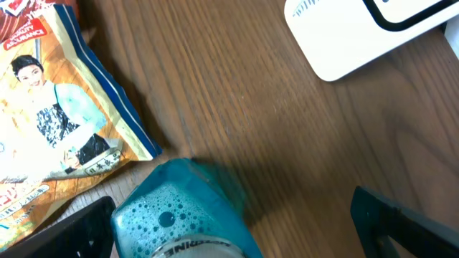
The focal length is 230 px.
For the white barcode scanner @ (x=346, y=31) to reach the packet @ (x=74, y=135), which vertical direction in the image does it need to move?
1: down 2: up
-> 1
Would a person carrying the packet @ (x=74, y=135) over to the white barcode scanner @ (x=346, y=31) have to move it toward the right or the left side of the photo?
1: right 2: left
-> 1
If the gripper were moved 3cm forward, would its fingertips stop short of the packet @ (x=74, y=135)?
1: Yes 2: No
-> 1
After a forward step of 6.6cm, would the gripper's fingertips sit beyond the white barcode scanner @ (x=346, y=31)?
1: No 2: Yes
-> 1
